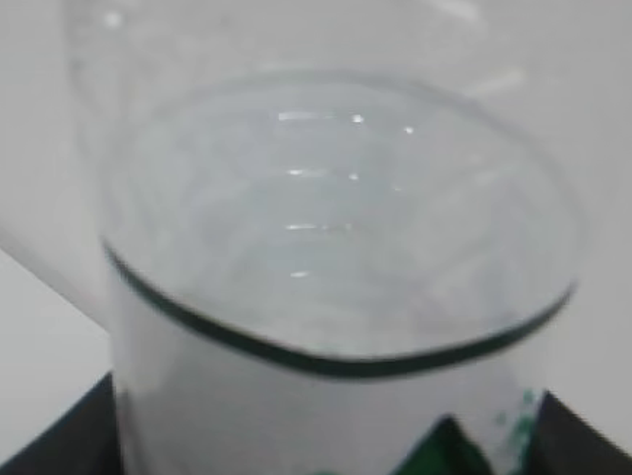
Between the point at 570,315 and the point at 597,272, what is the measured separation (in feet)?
0.10

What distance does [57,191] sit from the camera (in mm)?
598

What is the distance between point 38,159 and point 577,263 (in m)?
0.44

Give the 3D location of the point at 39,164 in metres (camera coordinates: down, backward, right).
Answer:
(-0.061, -0.600, -0.231)

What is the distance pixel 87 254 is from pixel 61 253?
32 millimetres

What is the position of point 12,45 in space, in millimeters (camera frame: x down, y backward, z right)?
(-155, -577, -245)

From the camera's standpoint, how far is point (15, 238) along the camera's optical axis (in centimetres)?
64.1

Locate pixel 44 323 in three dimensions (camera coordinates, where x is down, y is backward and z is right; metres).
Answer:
(0.068, -0.569, -0.215)

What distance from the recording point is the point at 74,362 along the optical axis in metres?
0.54

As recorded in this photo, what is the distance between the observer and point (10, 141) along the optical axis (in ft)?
2.00

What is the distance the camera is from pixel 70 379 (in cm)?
52.3

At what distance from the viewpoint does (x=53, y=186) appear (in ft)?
1.96

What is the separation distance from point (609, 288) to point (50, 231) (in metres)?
0.45

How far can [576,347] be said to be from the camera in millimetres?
396

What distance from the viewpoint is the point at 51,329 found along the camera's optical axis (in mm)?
565

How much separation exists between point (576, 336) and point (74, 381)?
346 millimetres

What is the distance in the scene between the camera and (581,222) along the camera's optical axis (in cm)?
37.3
